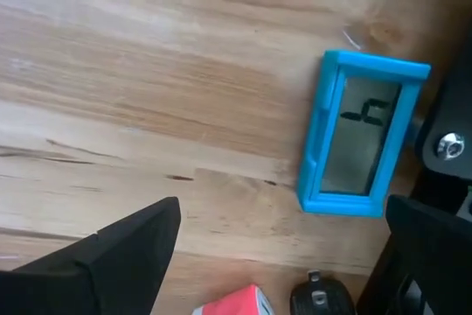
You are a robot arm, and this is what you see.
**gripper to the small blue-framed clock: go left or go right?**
right

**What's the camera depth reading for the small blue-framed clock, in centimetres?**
11.1 centimetres

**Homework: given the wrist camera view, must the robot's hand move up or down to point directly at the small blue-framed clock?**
up

